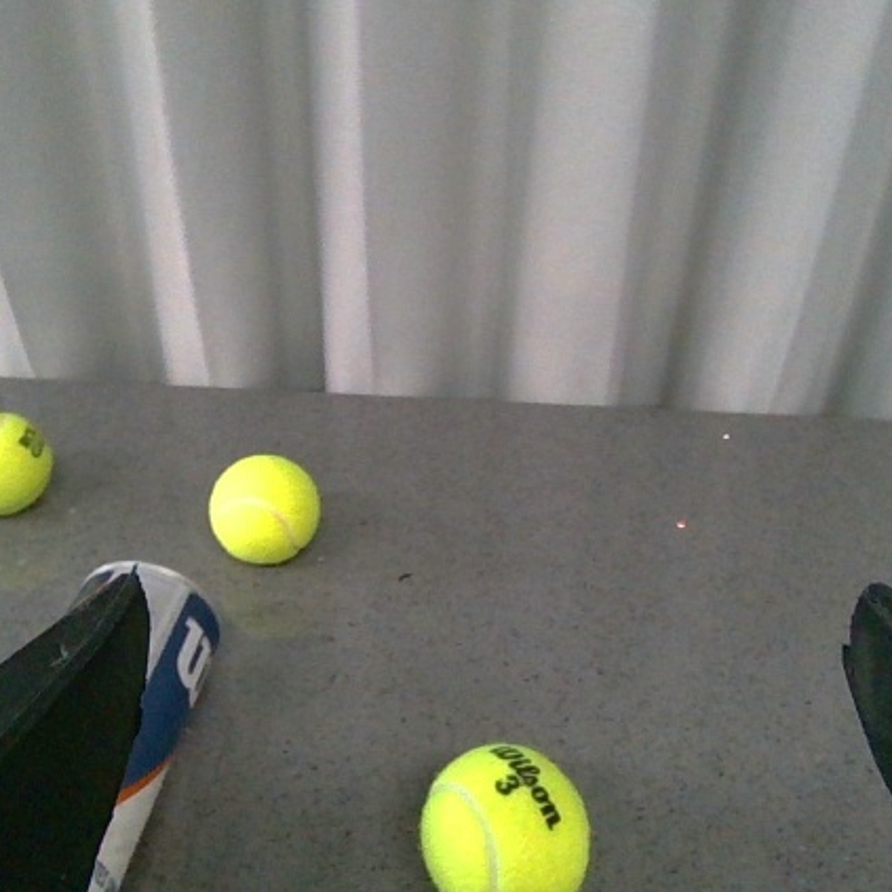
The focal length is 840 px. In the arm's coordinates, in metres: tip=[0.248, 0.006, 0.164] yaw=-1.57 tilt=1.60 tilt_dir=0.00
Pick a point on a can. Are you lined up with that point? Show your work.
Can: pixel (161, 699)
Spot straight below the gripper: below the image
Error right in the image ≈ -0.129 m
Error up in the image ≈ 0.198 m
Image right, in the arm's axes = (cos(yaw), sin(yaw)) = (cos(-1.57), sin(-1.57)) = (0.001, -1.000)
Image up, in the arm's axes = (-sin(yaw), cos(yaw)) = (1.000, 0.001)
Move = error right × image right + error up × image up = -0.129 × (0.001, -1.000) + 0.198 × (1.000, 0.001) = (0.198, 0.129) m
New position = tip + move = (0.248, 0.006) + (0.198, 0.129) = (0.446, 0.135) m
Length of the move = √(0.198² + 0.129²) = 0.236 m
Lined up (within 0.02 m)? 0.236 ≥ 0.02, so no
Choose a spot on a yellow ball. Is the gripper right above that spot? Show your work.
Yellow ball: pixel (507, 825)
Spot straight below the gripper: below the image
Error right in the image ≈ 0.023 m
Error up in the image ≈ 0.129 m
Image right, in the arm's axes = (cos(yaw), sin(yaw)) = (cos(-1.57), sin(-1.57)) = (0.001, -1.000)
Image up, in the arm's axes = (-sin(yaw), cos(yaw)) = (1.000, 0.001)
Move = error right × image right + error up × image up = 0.023 × (0.001, -1.000) + 0.129 × (1.000, 0.001) = (0.129, -0.023) m
New position = tip + move = (0.248, 0.006) + (0.129, -0.023) = (0.377, -0.017) m
Length of the move = √(0.129² + (-0.023)²) = 0.131 m
Lined up (within 0.02 m)? 0.131 ≥ 0.02, so no
